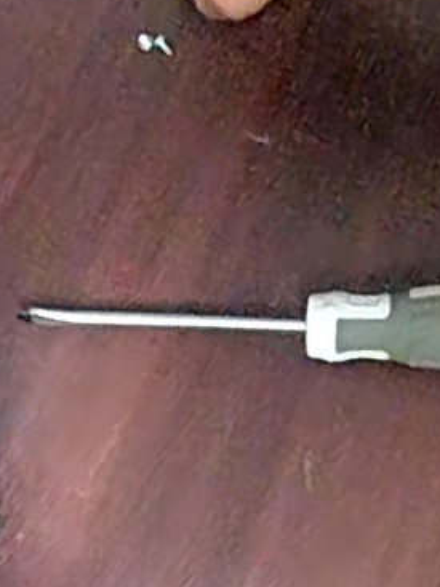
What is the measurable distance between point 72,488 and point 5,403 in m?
0.040

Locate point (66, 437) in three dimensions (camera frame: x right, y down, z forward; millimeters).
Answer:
(-52, 49, 337)

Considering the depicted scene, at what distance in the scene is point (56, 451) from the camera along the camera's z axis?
33.6cm

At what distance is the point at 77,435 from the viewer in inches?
13.26

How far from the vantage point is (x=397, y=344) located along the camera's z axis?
319 millimetres

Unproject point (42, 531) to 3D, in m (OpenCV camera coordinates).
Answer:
(-0.058, 0.078, 0.324)

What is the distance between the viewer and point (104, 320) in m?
0.344

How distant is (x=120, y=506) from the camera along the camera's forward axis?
1.061 ft

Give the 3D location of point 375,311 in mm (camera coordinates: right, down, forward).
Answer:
(49, 6, 318)

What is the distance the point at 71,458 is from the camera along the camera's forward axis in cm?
33.4

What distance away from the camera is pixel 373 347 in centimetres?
32.1

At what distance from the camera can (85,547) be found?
1.047ft

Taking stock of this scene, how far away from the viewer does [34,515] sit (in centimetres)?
32.7
